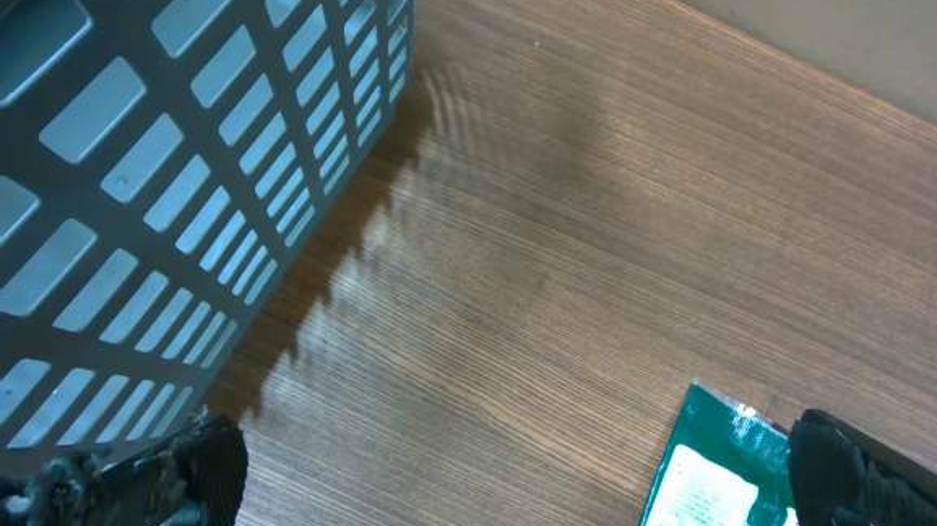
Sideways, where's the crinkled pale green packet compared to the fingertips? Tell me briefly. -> It's 0.117 metres right.
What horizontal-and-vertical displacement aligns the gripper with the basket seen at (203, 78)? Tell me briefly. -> Slide 0.095 metres left and 0.051 metres up.
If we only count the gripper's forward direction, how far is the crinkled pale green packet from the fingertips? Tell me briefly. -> About 0.140 metres, forward only.
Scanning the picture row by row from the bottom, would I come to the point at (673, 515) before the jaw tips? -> Yes.
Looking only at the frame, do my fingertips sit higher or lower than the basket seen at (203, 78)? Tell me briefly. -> The fingertips are lower in the frame.
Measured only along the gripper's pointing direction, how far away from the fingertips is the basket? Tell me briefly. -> Around 0.094 metres forward.
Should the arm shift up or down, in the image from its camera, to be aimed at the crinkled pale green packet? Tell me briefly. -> In the picture, down.
